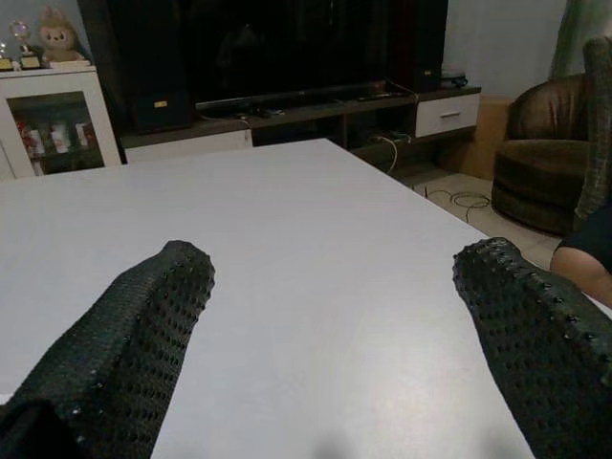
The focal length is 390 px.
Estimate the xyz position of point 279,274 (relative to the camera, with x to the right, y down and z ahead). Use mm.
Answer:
(-20, 39, 312)

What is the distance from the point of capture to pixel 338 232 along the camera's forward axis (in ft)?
1.225

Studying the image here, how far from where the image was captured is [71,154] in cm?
133.5

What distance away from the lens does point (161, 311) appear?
7.4cm

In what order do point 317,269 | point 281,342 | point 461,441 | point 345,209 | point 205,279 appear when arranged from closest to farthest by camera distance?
1. point 205,279
2. point 461,441
3. point 281,342
4. point 317,269
5. point 345,209

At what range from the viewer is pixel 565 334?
0.212 ft

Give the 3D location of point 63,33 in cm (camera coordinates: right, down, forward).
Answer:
(-85.7, -68.4, 138.5)

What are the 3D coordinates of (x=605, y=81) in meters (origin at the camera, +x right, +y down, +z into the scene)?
(0.622, -0.297, 0.799)

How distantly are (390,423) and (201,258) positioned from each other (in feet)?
0.466

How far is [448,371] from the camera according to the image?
0.214 metres

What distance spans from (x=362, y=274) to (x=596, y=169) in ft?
2.685

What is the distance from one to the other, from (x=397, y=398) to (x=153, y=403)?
0.522 ft

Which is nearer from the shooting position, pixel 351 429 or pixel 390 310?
pixel 351 429

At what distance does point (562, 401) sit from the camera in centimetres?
6.5

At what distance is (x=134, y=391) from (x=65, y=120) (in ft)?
4.887

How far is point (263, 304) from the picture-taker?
277mm

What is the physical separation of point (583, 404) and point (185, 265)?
7.9 centimetres

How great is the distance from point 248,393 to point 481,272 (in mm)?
156

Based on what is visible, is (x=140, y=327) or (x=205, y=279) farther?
(x=205, y=279)

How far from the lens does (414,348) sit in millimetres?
231

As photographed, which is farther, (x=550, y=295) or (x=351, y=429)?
(x=351, y=429)

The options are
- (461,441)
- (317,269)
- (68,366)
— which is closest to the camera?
(68,366)

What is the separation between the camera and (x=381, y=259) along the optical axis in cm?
32.5
